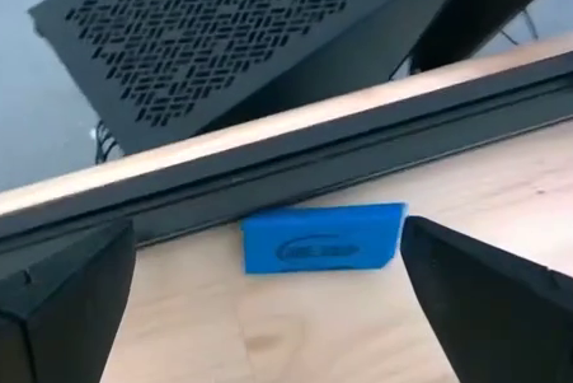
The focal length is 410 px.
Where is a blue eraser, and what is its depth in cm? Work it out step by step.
Location: (325, 238)
Endpoints: (323, 207), (326, 270)
Span in the image = sqrt((326 - 323)^2 + (270 - 207)^2) = 63 px
True span ≈ 2.1 cm
Distance from the camera = focal length * true span / span in the image = 410 * 2.1 / 63 = 13.7 cm
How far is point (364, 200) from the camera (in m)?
0.14
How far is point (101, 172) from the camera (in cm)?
13.0
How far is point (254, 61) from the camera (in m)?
0.47
